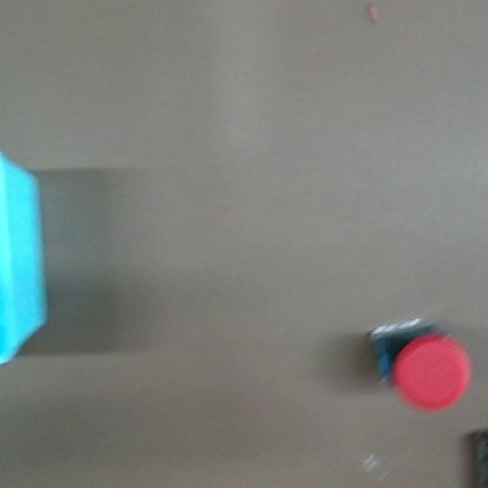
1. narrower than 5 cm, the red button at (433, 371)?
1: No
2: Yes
2
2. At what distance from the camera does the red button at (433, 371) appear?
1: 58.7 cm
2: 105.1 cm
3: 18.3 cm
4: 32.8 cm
4
